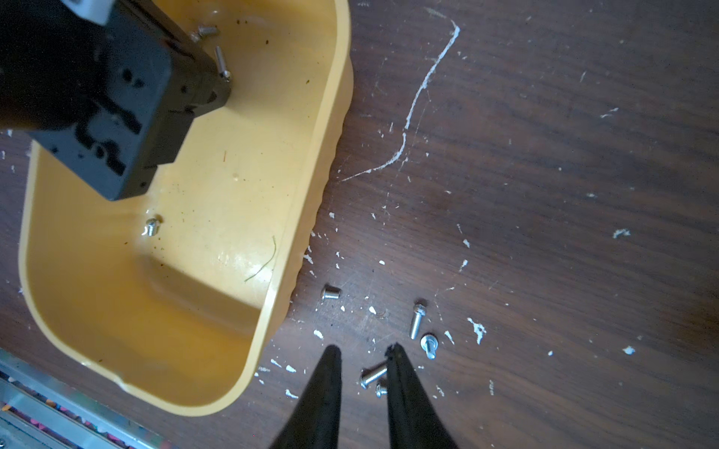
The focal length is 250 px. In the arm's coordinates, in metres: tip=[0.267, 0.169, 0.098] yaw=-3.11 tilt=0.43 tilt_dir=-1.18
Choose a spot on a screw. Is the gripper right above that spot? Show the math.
Screw: pixel (420, 311)
Going straight down, the gripper lands at: (380, 285)
Offset right in the picture ≈ 0.029 m
Offset up in the picture ≈ -0.013 m
Picture right, in the arm's axes = (cos(yaw), sin(yaw)) = (cos(-3.11), sin(-3.11)) = (-1.000, -0.032)
Picture up, in the arm's axes = (-sin(yaw), cos(yaw)) = (0.032, -1.000)
Move = offset right · picture right + offset up · picture up = 0.029 · (-1.000, -0.032) + (-0.013) · (0.032, -1.000) = (-0.029, 0.012) m
Goal = tip + move = (0.267, 0.169) + (-0.029, 0.012) = (0.238, 0.181) m
Length of the move = √((-0.029)² + 0.012²) = 0.031 m
Lined up (within 0.02 m)? 0.031 ≥ 0.02, so no
